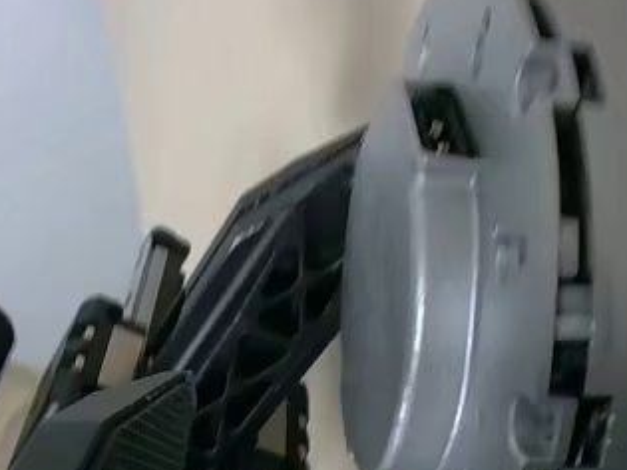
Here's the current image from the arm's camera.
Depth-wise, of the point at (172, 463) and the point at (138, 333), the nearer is the point at (172, 463).
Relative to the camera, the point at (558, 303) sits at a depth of 0.069 m.
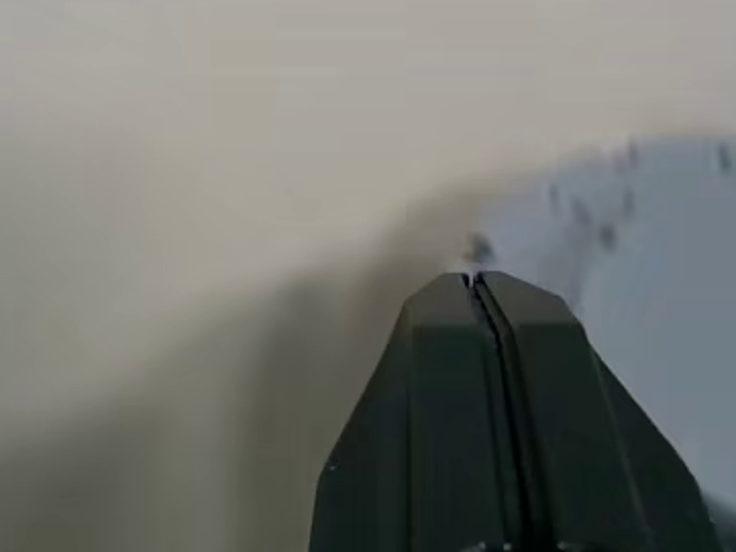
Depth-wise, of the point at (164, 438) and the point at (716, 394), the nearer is the point at (716, 394).
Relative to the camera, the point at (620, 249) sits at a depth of 0.108 m.
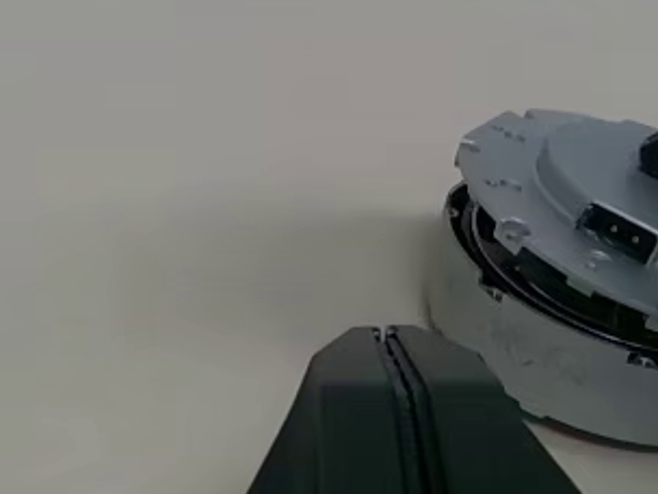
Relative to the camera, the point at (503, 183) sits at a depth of 0.192 m.
